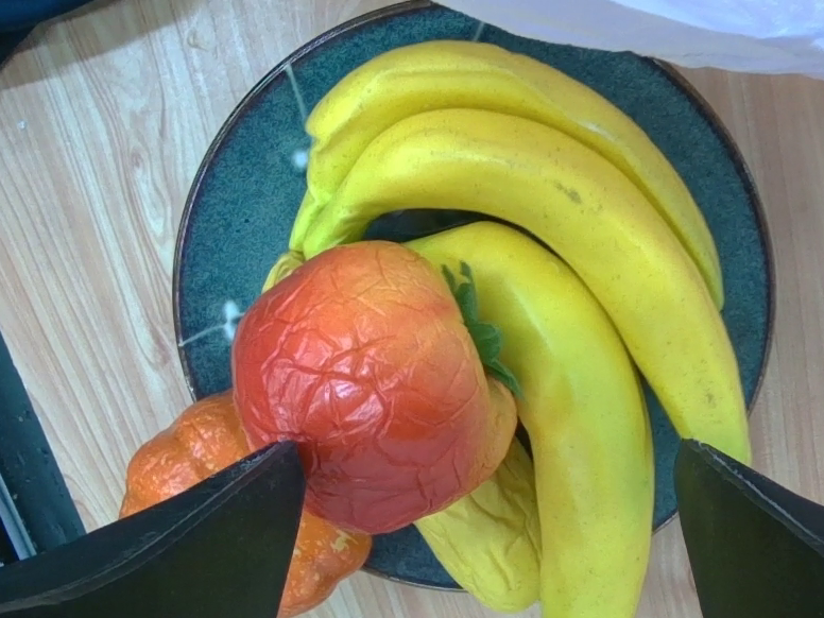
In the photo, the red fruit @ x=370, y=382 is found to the left of the gripper.
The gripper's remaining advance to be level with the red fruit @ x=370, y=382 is 1 cm.
